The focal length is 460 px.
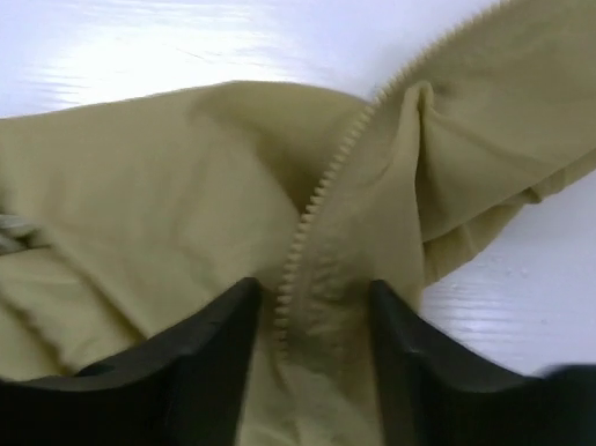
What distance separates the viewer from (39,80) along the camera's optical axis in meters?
0.189

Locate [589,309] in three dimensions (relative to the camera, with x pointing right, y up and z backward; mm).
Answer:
(125, -37, -185)

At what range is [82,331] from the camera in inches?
7.38

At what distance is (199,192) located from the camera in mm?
160

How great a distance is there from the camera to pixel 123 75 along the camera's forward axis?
0.605 feet

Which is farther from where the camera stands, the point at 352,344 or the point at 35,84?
the point at 35,84

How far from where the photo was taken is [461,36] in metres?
0.148

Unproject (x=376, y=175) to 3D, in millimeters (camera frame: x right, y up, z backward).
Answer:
(25, 15, -143)

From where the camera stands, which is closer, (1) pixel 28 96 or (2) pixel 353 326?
(2) pixel 353 326

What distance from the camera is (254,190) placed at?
156 mm

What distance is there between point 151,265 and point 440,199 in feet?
0.346

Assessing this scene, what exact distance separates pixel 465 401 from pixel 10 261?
19.0 cm

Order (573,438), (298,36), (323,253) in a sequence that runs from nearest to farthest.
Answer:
(573,438) → (323,253) → (298,36)

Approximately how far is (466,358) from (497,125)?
0.304 feet

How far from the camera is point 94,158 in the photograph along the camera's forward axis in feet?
0.540

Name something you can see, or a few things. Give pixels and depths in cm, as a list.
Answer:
- jacket (145,201): 16.4 cm

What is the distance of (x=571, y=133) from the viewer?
5.73 inches

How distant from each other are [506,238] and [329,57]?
4.01 inches
